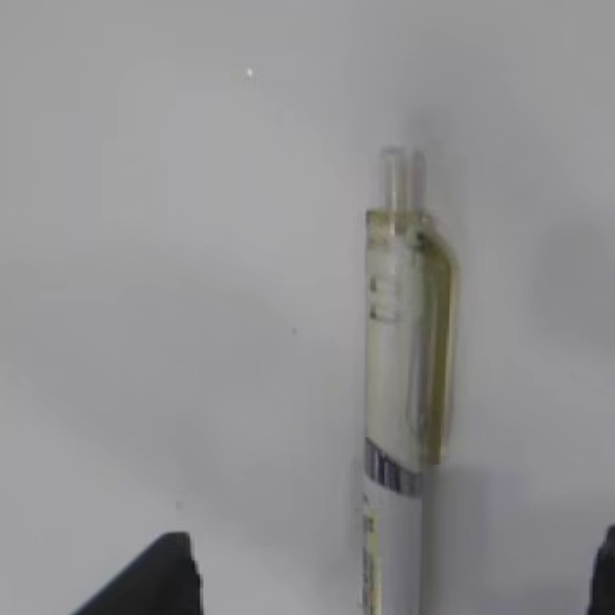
The remaining forward travel before the fingers are even with the cream pen at x=400, y=511 is 1.4 in.
